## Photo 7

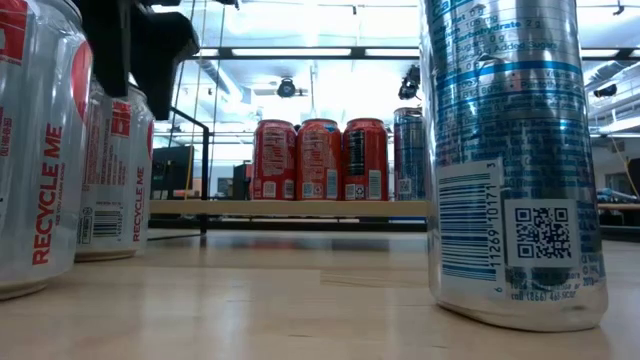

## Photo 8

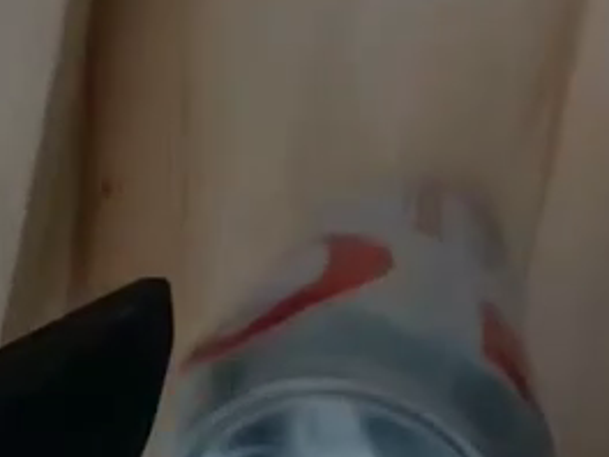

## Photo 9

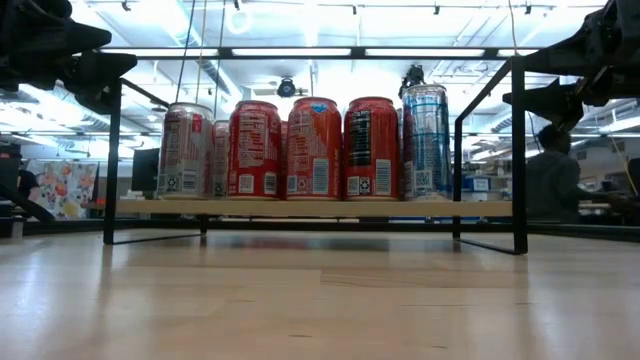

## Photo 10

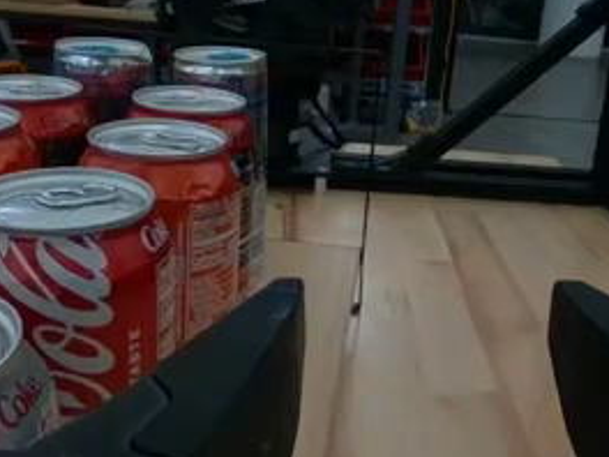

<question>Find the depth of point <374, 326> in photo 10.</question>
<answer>52.1 cm</answer>
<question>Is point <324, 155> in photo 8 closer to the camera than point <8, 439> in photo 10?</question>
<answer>No</answer>
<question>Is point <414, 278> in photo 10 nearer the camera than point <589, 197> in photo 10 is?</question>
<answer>Yes</answer>
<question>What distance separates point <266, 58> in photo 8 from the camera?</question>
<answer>21.5 cm</answer>
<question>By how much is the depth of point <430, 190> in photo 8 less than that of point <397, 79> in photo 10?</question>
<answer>333.6 cm</answer>
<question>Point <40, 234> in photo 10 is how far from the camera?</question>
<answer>21.4 cm</answer>
